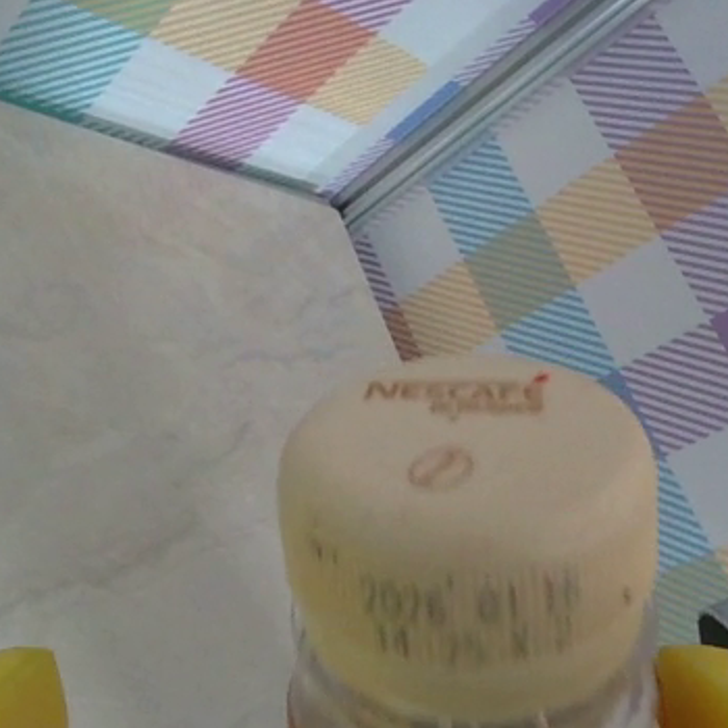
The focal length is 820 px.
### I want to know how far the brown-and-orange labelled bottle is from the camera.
6.5 cm

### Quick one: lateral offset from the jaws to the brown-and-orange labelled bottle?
Right 0.9 cm

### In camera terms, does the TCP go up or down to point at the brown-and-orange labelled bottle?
Up

